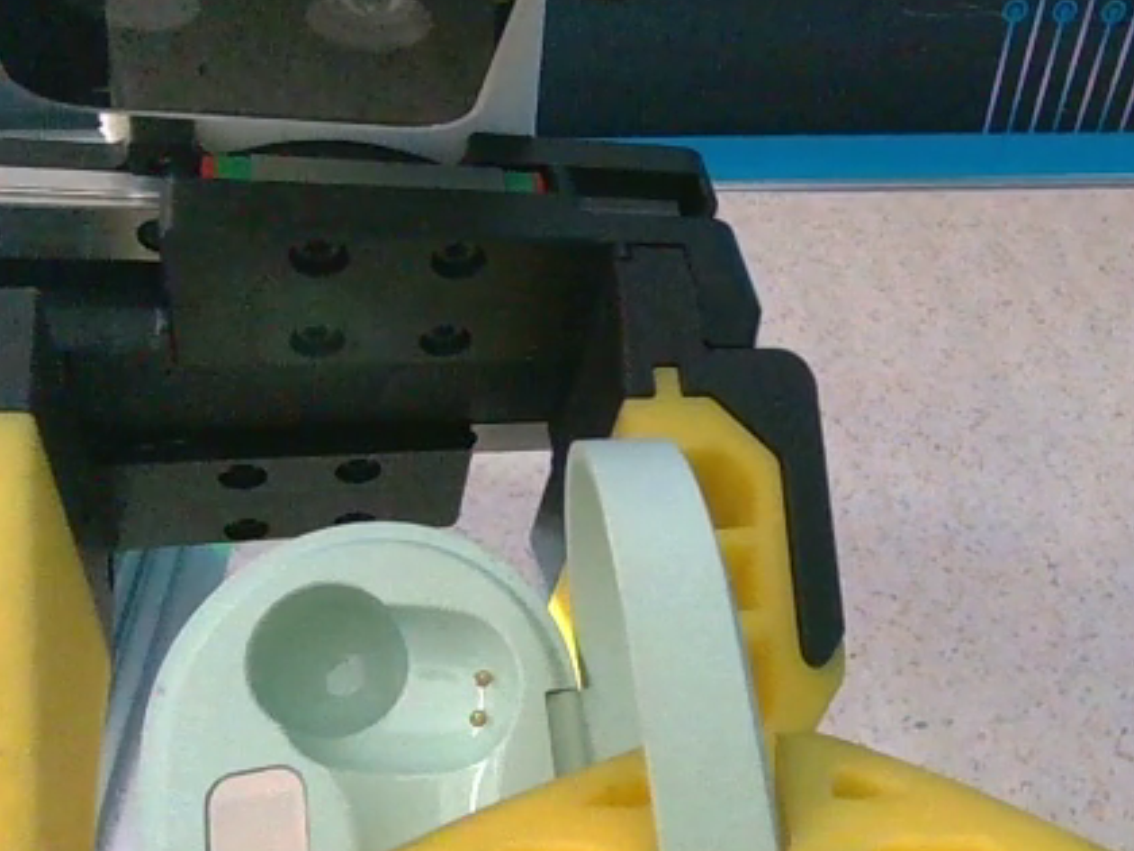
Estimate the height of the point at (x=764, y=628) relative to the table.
29.4 cm
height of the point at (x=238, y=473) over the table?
28.6 cm
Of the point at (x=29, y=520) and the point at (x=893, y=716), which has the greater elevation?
The point at (x=29, y=520)
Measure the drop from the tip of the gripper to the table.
30.9 cm
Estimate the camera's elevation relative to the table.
39.9 cm
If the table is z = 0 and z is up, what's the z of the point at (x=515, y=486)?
0.0 cm
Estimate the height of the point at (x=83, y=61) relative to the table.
35.4 cm
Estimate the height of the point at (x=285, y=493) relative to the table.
28.0 cm
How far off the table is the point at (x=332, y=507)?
27.5 cm
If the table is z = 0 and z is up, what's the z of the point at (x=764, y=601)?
29.5 cm
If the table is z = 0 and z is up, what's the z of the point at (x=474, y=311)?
30.9 cm
